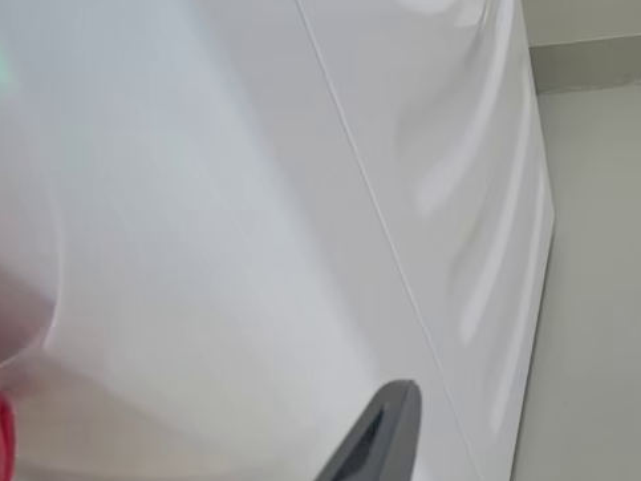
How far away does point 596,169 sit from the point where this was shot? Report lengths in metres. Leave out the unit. 0.789
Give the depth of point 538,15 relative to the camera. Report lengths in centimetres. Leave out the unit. 105.7
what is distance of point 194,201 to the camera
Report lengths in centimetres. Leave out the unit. 25.0
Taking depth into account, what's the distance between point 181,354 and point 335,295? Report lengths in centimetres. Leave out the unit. 8.9
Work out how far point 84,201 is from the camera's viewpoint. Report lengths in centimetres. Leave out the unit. 26.9
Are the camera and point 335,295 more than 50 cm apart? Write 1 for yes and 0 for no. 0
